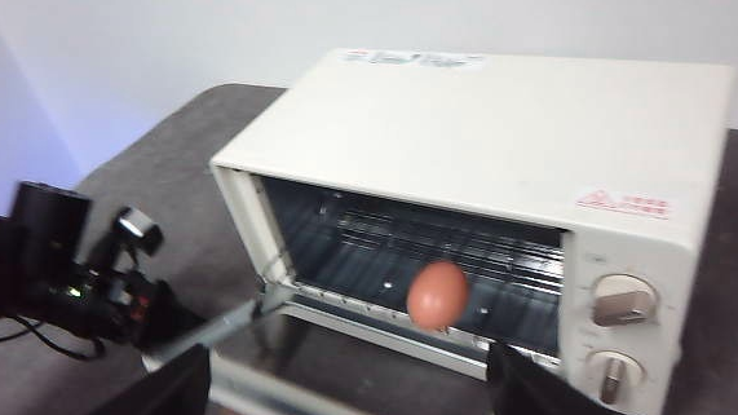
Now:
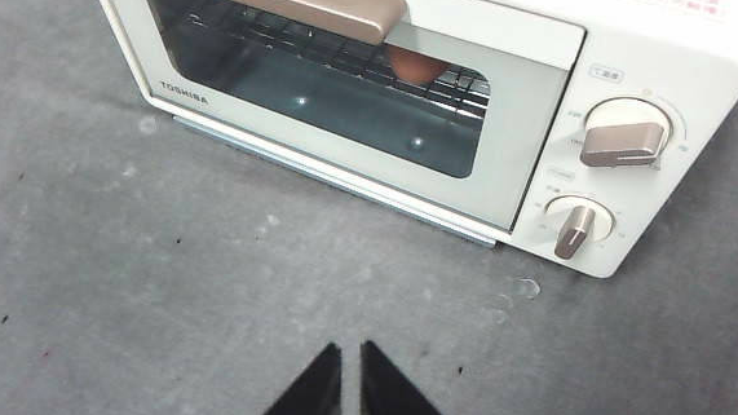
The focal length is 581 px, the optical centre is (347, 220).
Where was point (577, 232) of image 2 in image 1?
[612, 380]
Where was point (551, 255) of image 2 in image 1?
[599, 401]
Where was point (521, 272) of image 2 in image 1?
out of view
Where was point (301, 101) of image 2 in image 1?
[386, 285]
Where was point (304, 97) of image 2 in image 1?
[388, 282]
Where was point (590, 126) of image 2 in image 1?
[597, 295]
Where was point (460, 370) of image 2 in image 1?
out of view
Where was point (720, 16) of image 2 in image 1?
[666, 214]
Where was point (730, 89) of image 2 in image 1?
[684, 264]
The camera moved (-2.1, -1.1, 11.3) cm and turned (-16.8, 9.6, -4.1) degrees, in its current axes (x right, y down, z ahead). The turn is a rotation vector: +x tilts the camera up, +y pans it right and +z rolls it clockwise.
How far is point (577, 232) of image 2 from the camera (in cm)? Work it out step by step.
Match in image 1: (612, 380)
Lens distortion: small
Without the rotation = (612, 380) rotated by (16.8, -9.6, 4.1) degrees = (489, 215)
Shift in x = 489 - 577 = -88 px
Pixels from centre = 489 - 347 = 142 px
Depth = (focal length * move right - pixels from centre * move ahead) / shift = (581 * (-2.1) - 142 * 11.3) / (-88) = (-1220.1 - 1604.6) / (-88) = -2824.7 / (-88) = 32.1 cm
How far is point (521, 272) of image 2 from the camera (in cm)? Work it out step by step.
Match in image 1: out of view, so can't triangulate
Depth ≈ 39.9 cm
